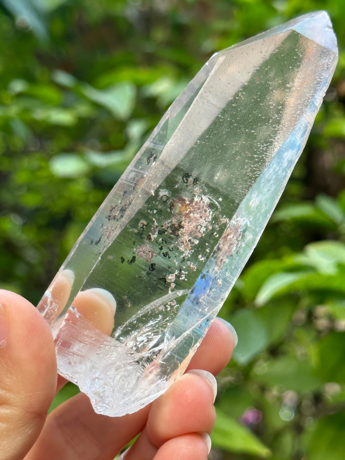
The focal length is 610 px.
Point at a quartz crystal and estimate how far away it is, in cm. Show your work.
Location: (187, 215)
Opposite edges: (82, 389), (319, 11)
Size in pixels = √((319 − 82)² + (389 − 11)²) = 446 px
Actual size ≈ 10.2 cm
Distance from the camera = focal length × actual size ÷ size in pixels = 610 × 10.2 ÷ 446 = 14.0 cm
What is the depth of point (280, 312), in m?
0.178
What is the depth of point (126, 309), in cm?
13.9
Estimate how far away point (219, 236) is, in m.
0.139
